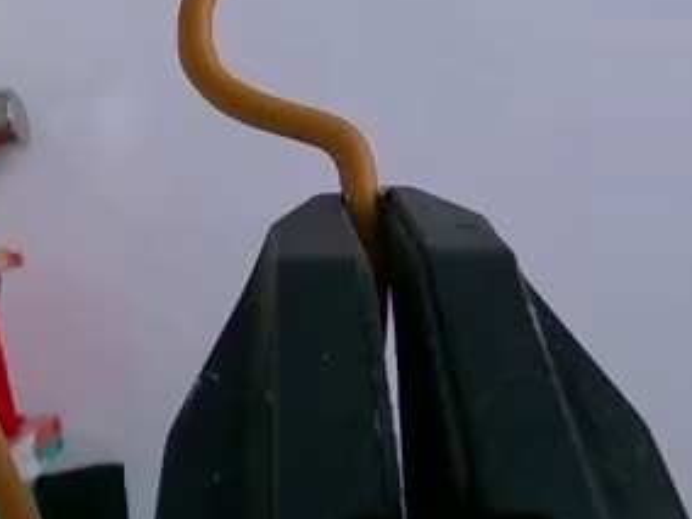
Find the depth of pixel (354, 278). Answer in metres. 0.077 metres
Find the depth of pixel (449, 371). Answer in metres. 0.069 metres
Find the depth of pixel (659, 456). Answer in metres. 0.068 metres
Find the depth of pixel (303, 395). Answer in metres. 0.066 metres
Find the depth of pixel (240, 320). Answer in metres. 0.077 metres
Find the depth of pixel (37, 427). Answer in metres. 0.533 metres
